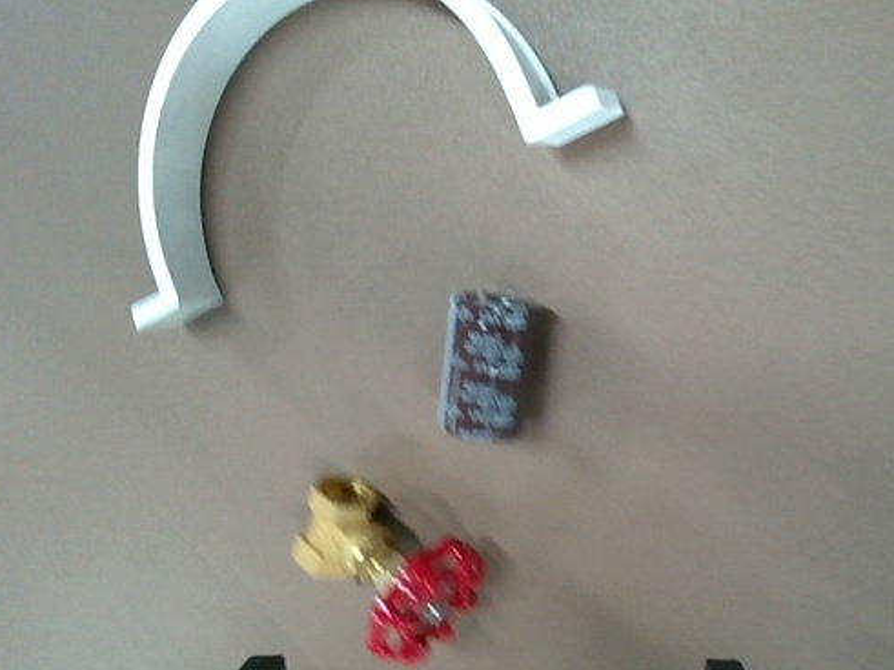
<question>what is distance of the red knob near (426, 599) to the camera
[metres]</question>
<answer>Estimated at 0.243 m.</answer>
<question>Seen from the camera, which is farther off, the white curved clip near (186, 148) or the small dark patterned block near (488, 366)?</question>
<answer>The white curved clip, it's more distant.</answer>
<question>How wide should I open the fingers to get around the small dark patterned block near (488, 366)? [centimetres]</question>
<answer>It measures about 2.7 cm.</answer>
